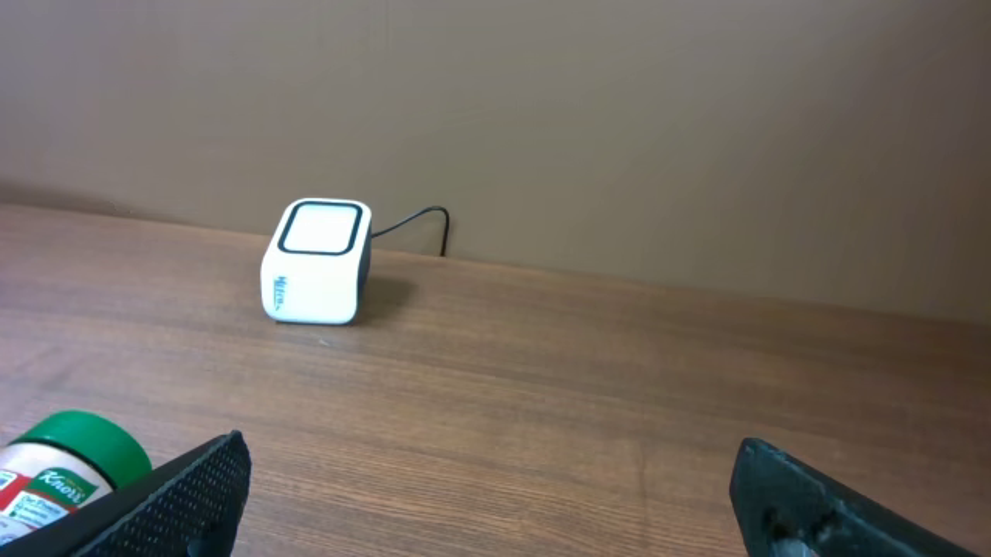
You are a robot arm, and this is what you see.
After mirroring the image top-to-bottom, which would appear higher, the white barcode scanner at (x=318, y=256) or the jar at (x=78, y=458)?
The jar.
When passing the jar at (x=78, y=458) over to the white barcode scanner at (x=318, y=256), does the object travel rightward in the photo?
Yes.
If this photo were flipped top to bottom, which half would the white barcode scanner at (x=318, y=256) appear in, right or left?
Left.
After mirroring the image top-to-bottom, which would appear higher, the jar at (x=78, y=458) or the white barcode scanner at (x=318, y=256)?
The jar.
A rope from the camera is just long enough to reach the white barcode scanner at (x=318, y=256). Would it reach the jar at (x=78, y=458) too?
Yes.
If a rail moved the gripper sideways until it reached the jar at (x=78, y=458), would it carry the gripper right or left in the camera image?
Left.
